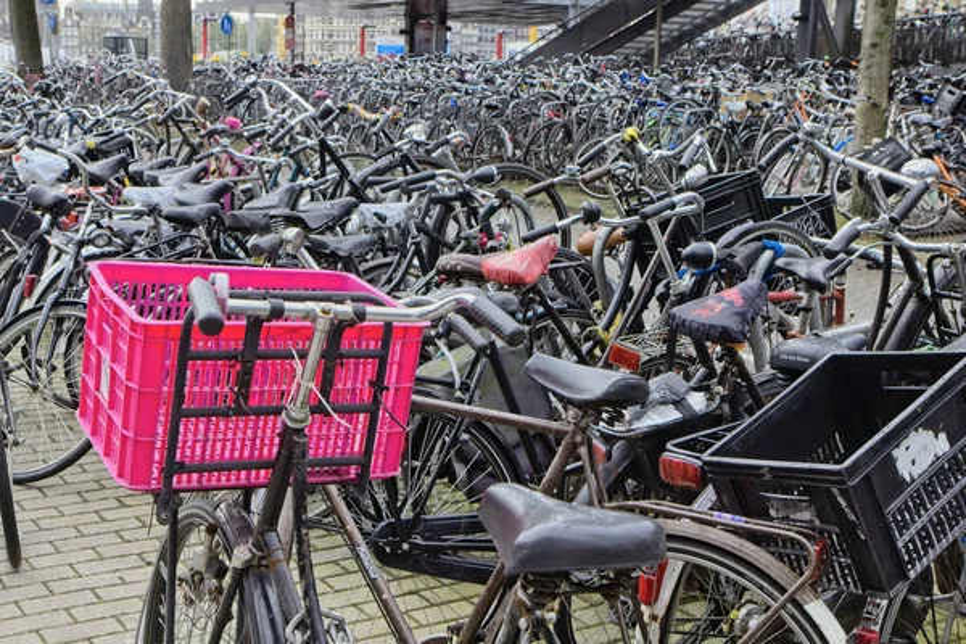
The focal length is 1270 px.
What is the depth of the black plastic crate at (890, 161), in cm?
629.7
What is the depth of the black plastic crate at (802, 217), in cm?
658.0
